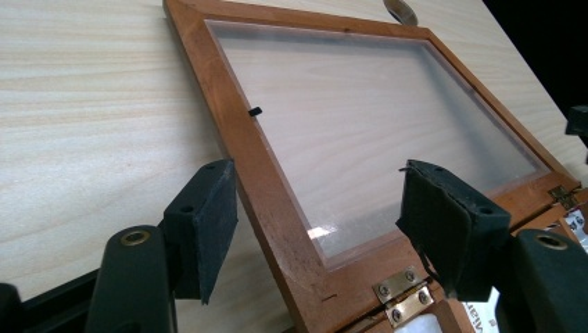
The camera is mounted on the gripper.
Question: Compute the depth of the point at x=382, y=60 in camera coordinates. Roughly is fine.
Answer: Along the camera's viewing axis, the point at x=382, y=60 is 27 centimeters out.

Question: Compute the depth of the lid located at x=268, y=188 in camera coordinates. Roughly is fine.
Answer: Along the camera's viewing axis, the lid located at x=268, y=188 is 12 centimeters out.

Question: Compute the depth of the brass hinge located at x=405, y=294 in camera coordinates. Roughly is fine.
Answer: Along the camera's viewing axis, the brass hinge located at x=405, y=294 is 12 centimeters out.

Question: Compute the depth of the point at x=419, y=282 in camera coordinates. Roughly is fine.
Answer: Along the camera's viewing axis, the point at x=419, y=282 is 12 centimeters out.

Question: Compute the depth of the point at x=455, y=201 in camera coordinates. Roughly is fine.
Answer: Along the camera's viewing axis, the point at x=455, y=201 is 7 centimeters out.

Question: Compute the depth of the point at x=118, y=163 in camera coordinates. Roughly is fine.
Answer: Along the camera's viewing axis, the point at x=118, y=163 is 14 centimeters out.

